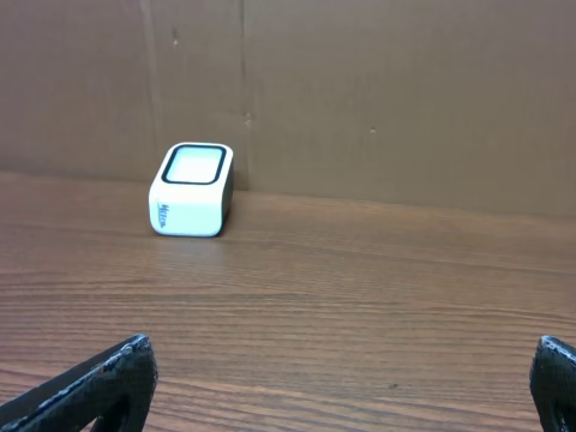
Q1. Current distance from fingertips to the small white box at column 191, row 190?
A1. Approximately 16.9 inches.

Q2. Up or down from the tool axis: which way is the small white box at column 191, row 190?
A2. Down.

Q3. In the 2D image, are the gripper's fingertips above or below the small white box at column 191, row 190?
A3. Below.

